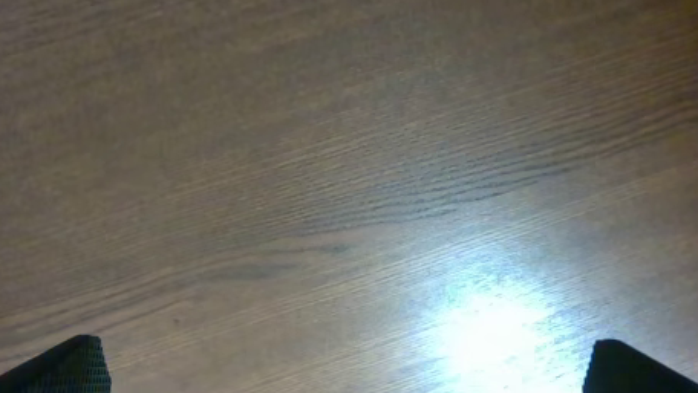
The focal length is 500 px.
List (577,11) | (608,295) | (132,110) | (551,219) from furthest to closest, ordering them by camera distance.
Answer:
(608,295)
(551,219)
(577,11)
(132,110)

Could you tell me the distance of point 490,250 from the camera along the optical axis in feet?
1.132

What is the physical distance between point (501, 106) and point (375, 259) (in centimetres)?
12.9

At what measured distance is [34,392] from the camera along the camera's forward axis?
75mm

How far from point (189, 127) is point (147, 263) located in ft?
0.294

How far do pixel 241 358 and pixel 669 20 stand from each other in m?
0.364

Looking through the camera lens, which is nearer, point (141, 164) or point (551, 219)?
point (141, 164)

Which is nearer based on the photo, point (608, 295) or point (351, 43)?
point (351, 43)

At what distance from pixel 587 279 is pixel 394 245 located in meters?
0.150

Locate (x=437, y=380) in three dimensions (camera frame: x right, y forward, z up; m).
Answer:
(0.064, 0.365, -0.133)

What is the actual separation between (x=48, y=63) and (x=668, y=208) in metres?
0.418

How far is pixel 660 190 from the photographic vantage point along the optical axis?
355 mm

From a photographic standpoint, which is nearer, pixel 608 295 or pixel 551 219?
pixel 551 219

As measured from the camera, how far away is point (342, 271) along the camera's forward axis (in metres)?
0.331

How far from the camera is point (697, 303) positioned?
1.264ft

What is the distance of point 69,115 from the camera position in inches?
11.08

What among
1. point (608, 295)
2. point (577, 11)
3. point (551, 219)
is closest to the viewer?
point (577, 11)

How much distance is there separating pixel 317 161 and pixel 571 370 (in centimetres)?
25.5

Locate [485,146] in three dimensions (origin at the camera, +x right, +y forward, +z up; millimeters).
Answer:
(90, 326, 33)

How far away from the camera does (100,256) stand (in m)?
0.304

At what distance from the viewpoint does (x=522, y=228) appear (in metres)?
0.345

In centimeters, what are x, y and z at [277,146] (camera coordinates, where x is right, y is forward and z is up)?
(-4.4, 30.4, 3.1)

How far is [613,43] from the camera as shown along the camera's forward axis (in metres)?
0.323
